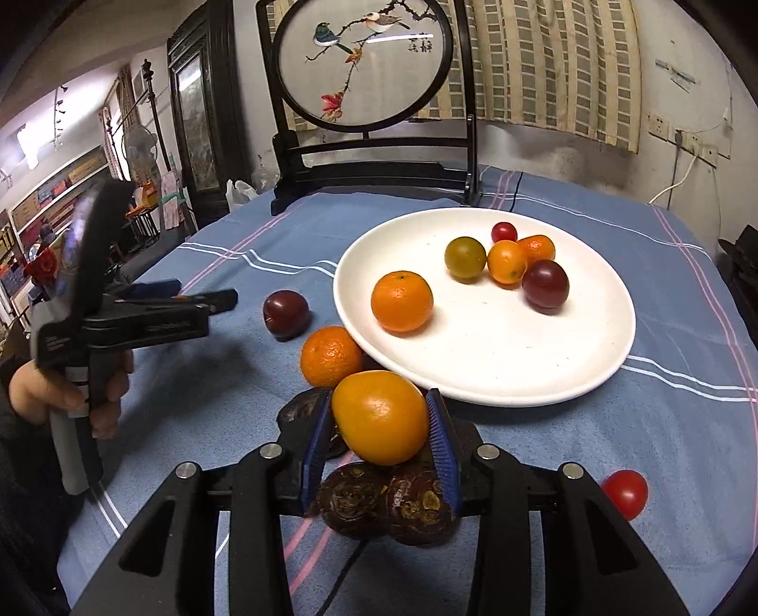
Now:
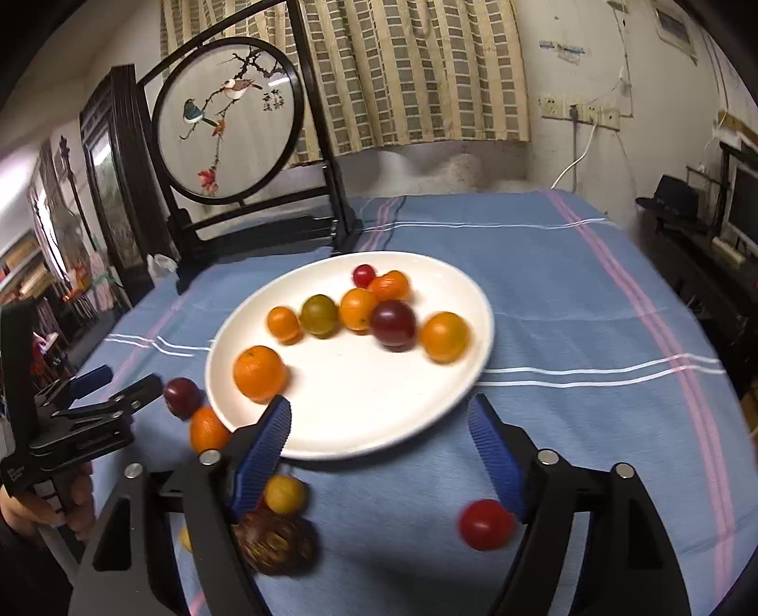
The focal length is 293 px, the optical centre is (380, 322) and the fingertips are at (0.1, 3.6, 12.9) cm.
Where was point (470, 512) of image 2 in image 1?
[619, 480]
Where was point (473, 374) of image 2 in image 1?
[624, 354]
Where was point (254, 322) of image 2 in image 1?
[383, 251]
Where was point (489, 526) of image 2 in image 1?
[634, 495]
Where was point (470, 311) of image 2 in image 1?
[611, 292]
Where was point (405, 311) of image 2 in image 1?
[562, 274]
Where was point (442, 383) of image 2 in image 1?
[590, 355]
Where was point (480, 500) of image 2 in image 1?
[628, 471]
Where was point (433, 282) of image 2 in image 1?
[572, 257]
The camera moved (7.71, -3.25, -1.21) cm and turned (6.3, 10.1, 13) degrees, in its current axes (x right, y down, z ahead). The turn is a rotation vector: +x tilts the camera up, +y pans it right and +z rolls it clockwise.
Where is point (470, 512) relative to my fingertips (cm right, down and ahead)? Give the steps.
Same point in image 1: (619, 480)
Lens distortion: too large to triangulate
Depth by eye: about 12.1 cm
Right of the camera: about 4.6 cm
Down from the camera: about 9.7 cm
Offset = (right, down, depth) - fingertips = (4.6, 9.7, 12.1) - (0.1, 3.6, 12.9) = (4.5, 6.1, -0.8) cm
Would closing now pinch that exact spot? no
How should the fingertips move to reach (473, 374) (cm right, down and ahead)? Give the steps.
Same point in image 1: (624, 354)
Lens distortion: too large to triangulate
Depth by eye: about 17.7 cm
Right of the camera: about 5.8 cm
Down from the camera: about 3.3 cm
Offset = (right, down, depth) - fingertips = (5.8, 3.3, 17.7) - (0.1, 3.6, 12.9) = (5.7, -0.3, 4.8) cm
Would closing now pinch that exact spot? no
